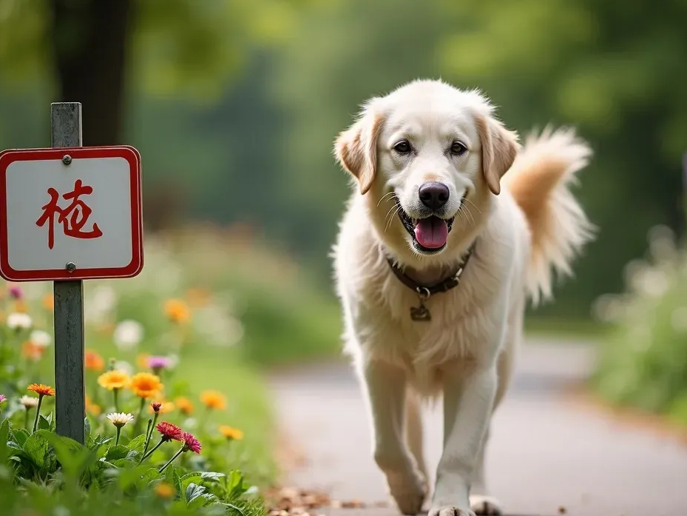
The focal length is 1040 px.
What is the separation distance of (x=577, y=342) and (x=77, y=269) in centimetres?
1616

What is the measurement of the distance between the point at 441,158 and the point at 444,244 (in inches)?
14.3

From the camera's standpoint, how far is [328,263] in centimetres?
3559

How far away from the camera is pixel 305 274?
19.6 m

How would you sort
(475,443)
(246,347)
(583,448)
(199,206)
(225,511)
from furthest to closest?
1. (199,206)
2. (246,347)
3. (583,448)
4. (475,443)
5. (225,511)

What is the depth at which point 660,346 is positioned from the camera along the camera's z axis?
32.0 ft

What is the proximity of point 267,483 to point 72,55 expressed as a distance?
741cm

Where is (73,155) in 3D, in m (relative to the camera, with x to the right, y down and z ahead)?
(-0.88, -0.33, 3.38)

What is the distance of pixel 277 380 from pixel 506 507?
782 centimetres

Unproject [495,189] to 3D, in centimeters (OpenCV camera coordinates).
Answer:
(64, -28, 437)

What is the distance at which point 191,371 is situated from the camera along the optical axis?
9.05 metres

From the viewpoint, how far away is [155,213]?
21.9 meters

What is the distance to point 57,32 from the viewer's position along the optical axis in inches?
447

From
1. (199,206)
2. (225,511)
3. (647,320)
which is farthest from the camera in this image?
(199,206)

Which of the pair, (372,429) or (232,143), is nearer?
(372,429)

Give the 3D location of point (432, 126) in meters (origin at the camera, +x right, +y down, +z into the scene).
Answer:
(0.37, -0.54, 4.30)

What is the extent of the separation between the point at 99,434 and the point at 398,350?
1337 mm

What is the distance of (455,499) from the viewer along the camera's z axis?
4119 mm

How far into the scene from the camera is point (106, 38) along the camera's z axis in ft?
37.3

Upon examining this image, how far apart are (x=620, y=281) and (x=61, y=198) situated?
23.1 metres

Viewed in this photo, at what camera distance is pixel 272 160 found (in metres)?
42.0

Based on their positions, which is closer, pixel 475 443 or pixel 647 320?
pixel 475 443
